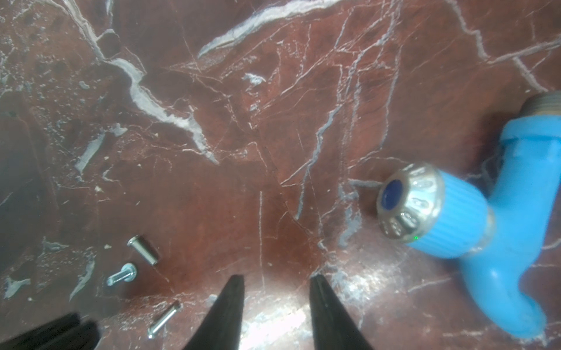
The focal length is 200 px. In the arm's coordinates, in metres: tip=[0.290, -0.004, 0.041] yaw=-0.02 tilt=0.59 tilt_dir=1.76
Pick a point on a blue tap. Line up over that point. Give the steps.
Blue tap: pixel (455, 218)
Going straight down, the gripper lands at: (283, 262)
Error right in the image ≈ 0.074 m
Error up in the image ≈ 0.031 m
Image right, in the arm's axes = (cos(yaw), sin(yaw)) = (cos(-0.02), sin(-0.02)) = (1.000, -0.020)
Image up, in the arm's axes = (-sin(yaw), cos(yaw)) = (0.020, 1.000)
Move = error right × image right + error up × image up = 0.074 × (1.000, -0.020) + 0.031 × (0.020, 1.000) = (0.075, 0.030) m
Goal = tip + move = (0.290, -0.004) + (0.075, 0.030) = (0.365, 0.026) m
Distance to move = √(0.075² + 0.030²) = 0.081 m
Lined up already (within 0.02 m)? 0.081 ≥ 0.02, so no
